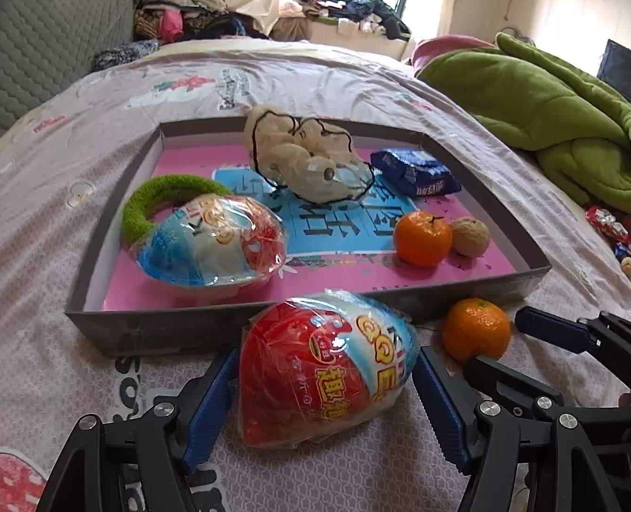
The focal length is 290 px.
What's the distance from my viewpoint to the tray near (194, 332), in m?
0.113m
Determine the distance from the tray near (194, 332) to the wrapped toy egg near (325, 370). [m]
0.063m
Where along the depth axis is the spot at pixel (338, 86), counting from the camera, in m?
0.491m
